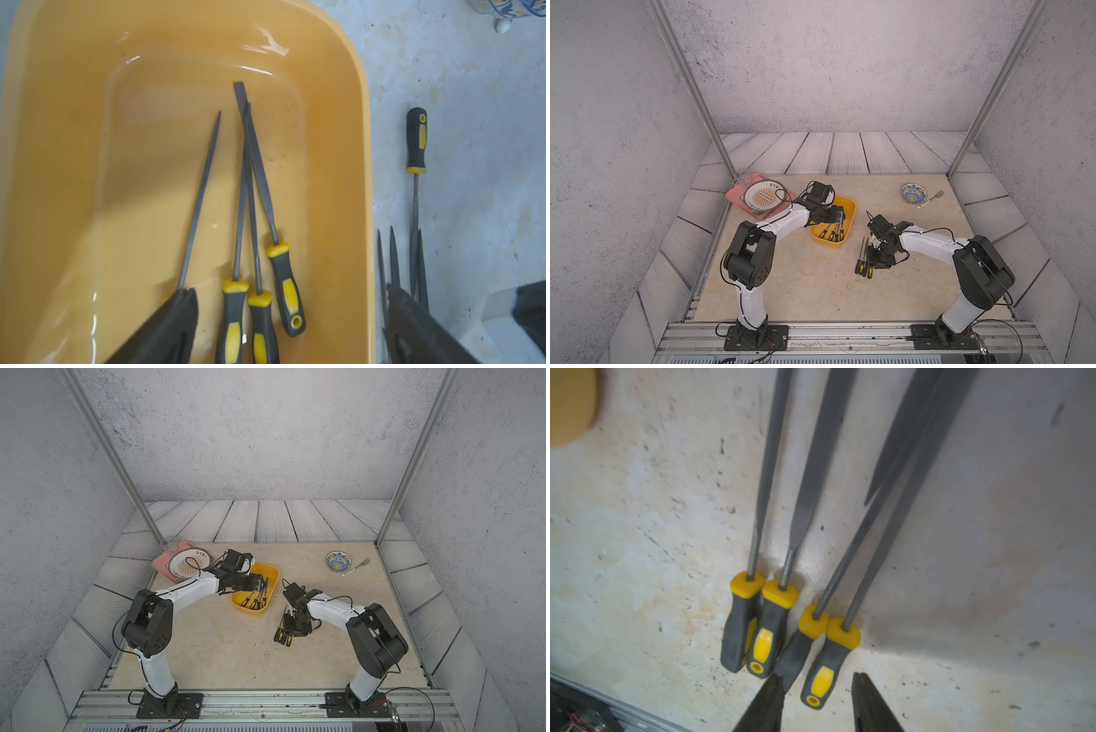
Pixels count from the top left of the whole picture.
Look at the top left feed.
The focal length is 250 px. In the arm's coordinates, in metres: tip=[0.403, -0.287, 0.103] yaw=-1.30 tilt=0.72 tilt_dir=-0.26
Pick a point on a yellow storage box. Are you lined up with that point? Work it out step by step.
Yellow storage box: pixel (32, 14)
Going straight down, the gripper lands at: (231, 245)
Error right in the image ~ -0.089 m
Error up in the image ~ 0.096 m
Image right, in the arm's axes = (cos(yaw), sin(yaw)) = (cos(-1.30), sin(-1.30)) = (0.267, -0.964)
Image up, in the arm's axes = (-sin(yaw), cos(yaw)) = (0.964, 0.267)
Move = error right * image right + error up * image up = -0.089 * (0.267, -0.964) + 0.096 * (0.964, 0.267) = (0.069, 0.111) m
Target = tip + move = (0.403, -0.287) + (0.069, 0.111) = (0.472, -0.176) m
Length of the move = sqrt(0.069**2 + 0.111**2) = 0.131 m
Lined up (within 0.02 m)? 0.131 >= 0.02, so no
